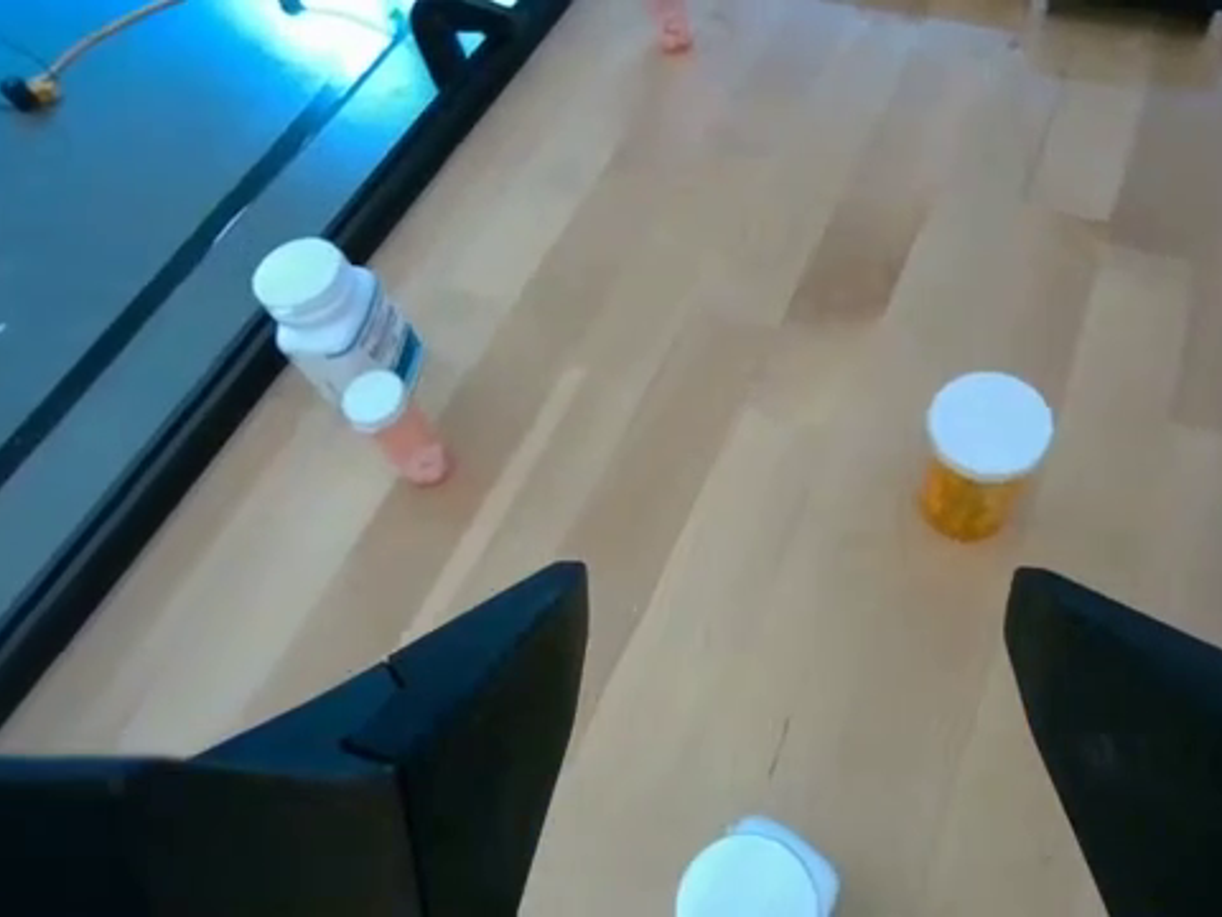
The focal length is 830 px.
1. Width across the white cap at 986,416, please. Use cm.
The white cap at 986,416 is approximately 4.5 cm in width.
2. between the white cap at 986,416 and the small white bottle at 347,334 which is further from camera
Of the white cap at 986,416 and the small white bottle at 347,334, the more remote from the camera is the small white bottle.
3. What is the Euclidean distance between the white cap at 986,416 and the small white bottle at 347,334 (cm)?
The actual distance between the white cap at 986,416 and the small white bottle at 347,334 is close to 27.6 cm.
